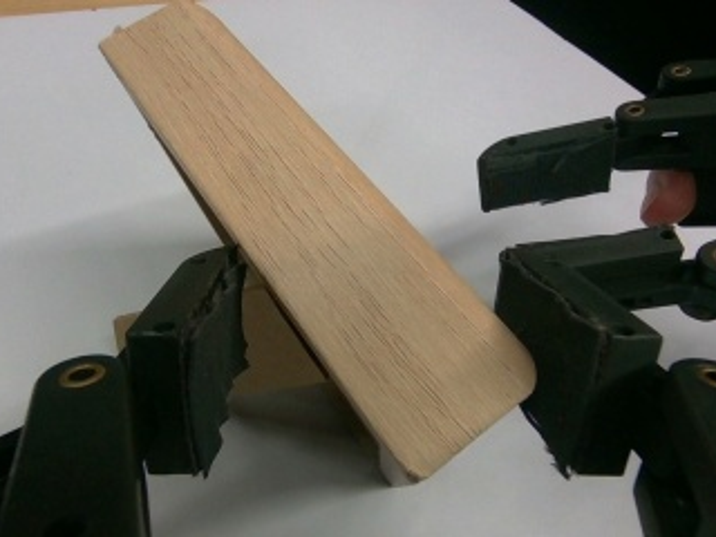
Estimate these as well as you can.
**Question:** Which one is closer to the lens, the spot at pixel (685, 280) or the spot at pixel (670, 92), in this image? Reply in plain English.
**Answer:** The spot at pixel (685, 280) is nearer the lens.

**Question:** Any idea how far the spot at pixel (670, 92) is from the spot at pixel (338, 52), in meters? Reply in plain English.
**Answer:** Close to 0.257 m.

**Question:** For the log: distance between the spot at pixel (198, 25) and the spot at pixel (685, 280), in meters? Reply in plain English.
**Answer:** Close to 0.134 m.

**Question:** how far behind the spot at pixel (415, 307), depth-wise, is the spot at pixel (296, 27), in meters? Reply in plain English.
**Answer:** Roughly 0.282 m.

